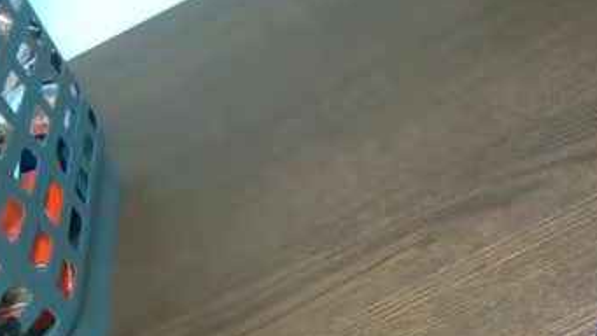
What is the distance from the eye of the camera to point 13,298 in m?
0.26

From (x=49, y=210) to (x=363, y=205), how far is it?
0.16 metres

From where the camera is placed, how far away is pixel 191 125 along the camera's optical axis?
42.9 centimetres

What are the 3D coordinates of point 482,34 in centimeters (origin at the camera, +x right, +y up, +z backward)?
(12.4, 9.0, -37.6)

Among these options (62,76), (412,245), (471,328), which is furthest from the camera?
(62,76)

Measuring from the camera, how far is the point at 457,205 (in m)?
0.29

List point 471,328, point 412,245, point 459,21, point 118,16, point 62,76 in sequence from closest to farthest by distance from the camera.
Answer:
1. point 471,328
2. point 412,245
3. point 62,76
4. point 459,21
5. point 118,16

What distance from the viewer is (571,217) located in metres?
0.26

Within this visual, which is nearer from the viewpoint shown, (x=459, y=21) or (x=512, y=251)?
(x=512, y=251)

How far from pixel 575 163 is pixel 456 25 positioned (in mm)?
152

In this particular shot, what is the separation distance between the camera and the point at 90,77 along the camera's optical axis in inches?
21.59

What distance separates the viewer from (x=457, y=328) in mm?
247

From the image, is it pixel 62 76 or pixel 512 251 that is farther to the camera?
pixel 62 76

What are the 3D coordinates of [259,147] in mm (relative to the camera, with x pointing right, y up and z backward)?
(-25, 14, -380)

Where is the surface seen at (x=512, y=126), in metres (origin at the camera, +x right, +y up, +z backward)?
(0.118, 0.023, -0.311)

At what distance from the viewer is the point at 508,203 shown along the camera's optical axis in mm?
279

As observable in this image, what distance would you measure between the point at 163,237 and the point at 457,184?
179 millimetres

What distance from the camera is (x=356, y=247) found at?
29.5 centimetres

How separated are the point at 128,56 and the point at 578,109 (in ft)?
1.35

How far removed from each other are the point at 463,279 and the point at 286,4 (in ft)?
1.08

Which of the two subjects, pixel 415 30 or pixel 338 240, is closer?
pixel 338 240

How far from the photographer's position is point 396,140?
0.34 metres

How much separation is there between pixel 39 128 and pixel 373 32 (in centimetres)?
24.3
